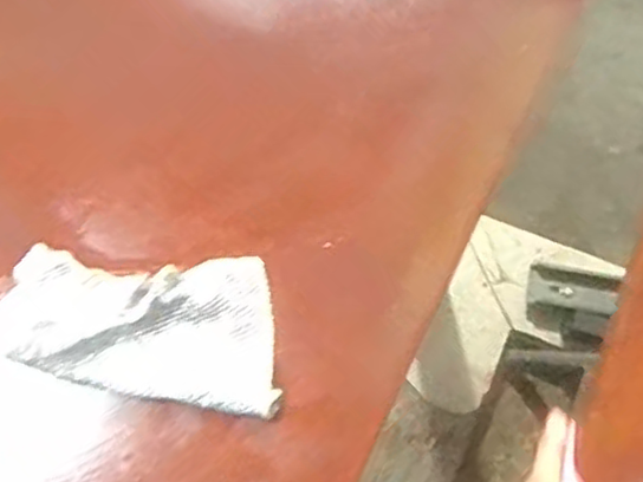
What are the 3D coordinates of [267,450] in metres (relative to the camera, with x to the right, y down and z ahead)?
(-0.033, 0.131, 0.505)

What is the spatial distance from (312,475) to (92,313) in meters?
0.169

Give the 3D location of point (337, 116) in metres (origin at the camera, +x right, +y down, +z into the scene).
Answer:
(0.012, -0.090, 0.583)

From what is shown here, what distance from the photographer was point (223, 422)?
1.673ft

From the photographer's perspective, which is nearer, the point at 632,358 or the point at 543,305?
the point at 632,358

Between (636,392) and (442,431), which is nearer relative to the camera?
(636,392)

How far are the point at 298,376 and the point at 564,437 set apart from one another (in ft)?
0.543

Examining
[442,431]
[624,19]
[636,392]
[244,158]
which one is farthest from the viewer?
[624,19]

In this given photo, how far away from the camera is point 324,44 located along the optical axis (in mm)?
601

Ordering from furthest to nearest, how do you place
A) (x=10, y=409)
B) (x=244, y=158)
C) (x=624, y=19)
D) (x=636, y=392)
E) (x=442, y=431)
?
1. (x=624, y=19)
2. (x=442, y=431)
3. (x=244, y=158)
4. (x=10, y=409)
5. (x=636, y=392)

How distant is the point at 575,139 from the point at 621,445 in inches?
36.20

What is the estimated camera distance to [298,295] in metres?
0.537

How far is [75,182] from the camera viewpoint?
56.5cm

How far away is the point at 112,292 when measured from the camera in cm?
51.1

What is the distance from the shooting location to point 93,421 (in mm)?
514

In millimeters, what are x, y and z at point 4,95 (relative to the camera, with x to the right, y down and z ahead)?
(-234, -108, 597)

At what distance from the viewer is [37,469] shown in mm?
509

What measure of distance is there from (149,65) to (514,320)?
0.761 metres

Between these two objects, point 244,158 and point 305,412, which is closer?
point 305,412

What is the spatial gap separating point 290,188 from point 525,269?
2.363ft

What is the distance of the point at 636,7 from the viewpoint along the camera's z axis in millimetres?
1360

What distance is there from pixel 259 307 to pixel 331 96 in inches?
6.56

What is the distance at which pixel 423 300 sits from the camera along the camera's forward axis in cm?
53.1
